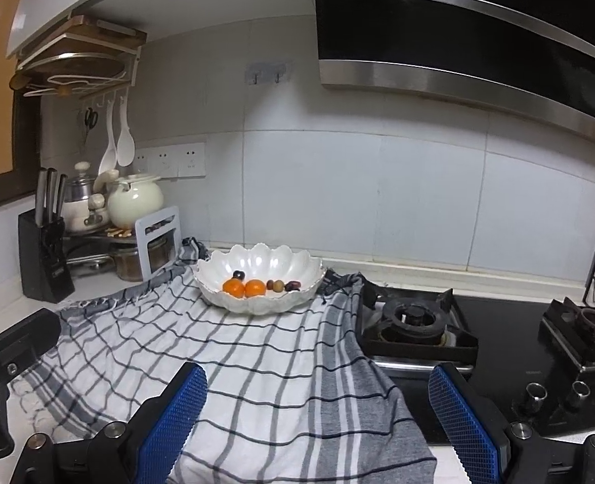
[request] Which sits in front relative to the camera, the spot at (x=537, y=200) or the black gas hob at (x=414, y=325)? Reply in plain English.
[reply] the black gas hob at (x=414, y=325)
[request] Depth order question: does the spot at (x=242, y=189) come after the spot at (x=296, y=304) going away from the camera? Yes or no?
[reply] yes
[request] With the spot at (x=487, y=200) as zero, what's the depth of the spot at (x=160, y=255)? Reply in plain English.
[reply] It's 0.112 m deeper.
